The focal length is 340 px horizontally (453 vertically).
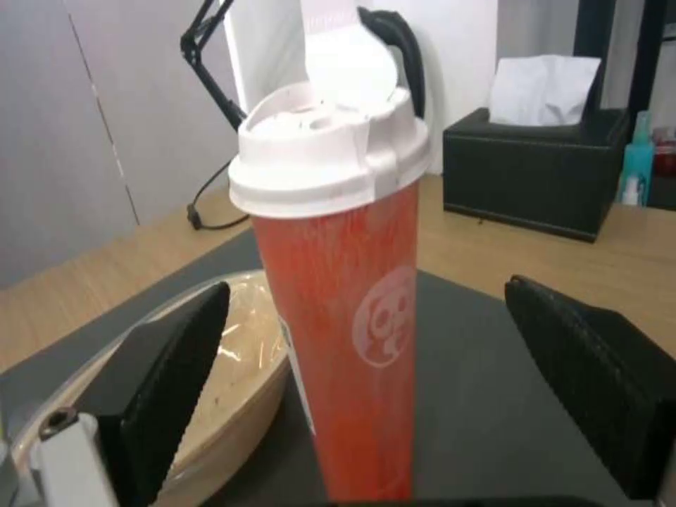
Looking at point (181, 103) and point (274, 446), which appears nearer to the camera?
point (274, 446)

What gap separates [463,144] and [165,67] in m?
0.966

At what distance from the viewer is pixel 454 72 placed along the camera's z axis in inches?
23.72

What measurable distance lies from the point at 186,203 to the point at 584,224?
112.9 cm

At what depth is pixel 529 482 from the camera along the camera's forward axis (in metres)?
0.225

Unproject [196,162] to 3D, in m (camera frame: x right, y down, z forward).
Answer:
(-0.490, -0.240, 1.164)

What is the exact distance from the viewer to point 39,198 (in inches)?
38.03

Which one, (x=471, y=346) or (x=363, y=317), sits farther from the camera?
(x=471, y=346)

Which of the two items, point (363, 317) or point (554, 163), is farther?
point (554, 163)

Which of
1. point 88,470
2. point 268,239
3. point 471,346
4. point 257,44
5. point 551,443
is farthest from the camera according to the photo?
point 257,44

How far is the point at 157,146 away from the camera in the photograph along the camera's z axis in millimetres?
1094

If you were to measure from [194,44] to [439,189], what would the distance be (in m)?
0.591

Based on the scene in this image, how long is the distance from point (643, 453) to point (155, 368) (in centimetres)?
11.3

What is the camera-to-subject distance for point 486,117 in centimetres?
53.6

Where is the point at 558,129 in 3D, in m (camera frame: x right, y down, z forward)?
(0.289, -0.125, 0.445)

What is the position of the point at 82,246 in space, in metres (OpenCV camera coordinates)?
(-0.793, -0.021, 1.043)

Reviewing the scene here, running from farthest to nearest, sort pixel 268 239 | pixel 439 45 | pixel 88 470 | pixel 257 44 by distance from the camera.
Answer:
pixel 257 44 > pixel 439 45 > pixel 268 239 > pixel 88 470

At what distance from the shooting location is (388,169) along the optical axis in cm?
11.8

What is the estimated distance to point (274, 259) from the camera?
0.139m

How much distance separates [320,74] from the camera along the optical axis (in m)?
0.123

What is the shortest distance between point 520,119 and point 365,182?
1.534ft

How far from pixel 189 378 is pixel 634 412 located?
0.362 ft

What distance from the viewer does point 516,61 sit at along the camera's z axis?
0.489 m
